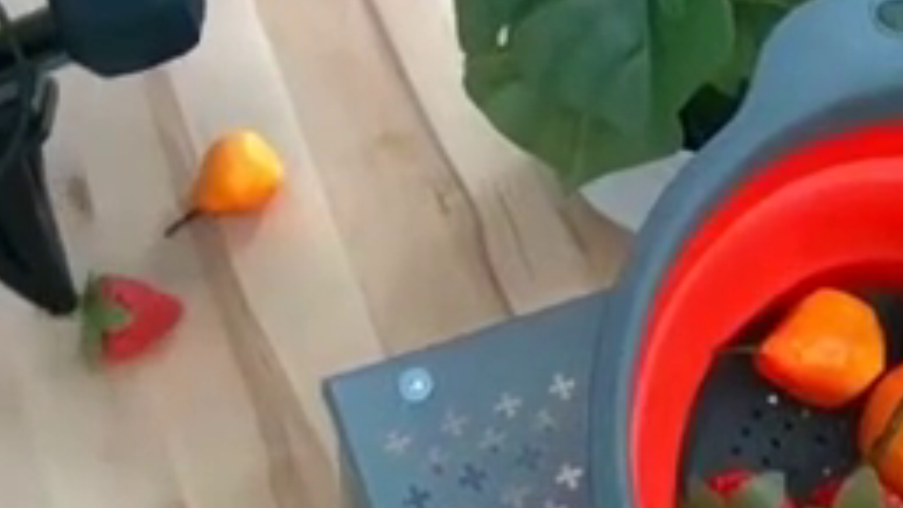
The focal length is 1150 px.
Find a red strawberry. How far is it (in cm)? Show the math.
Pixel: (127, 313)
Opposite edges: (82, 320), (180, 320)
Apparent size = 180 − 82 = 98 px
Actual size ≈ 3.8 cm
Depth = focal length × actual size / apparent size = 1150 × 3.8 / 98 = 44.6 cm
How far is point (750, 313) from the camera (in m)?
0.295
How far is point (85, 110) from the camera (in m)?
0.465
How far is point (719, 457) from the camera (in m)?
0.302
